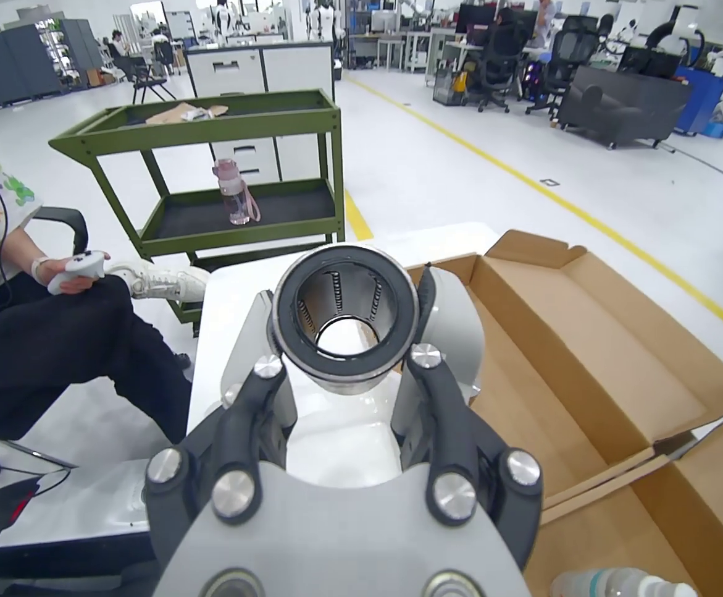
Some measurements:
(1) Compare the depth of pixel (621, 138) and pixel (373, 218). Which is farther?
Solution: pixel (621, 138)
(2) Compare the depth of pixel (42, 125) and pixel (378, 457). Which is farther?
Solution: pixel (42, 125)
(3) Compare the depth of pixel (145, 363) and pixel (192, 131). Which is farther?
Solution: pixel (192, 131)
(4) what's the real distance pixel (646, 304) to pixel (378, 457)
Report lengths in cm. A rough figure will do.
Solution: 47
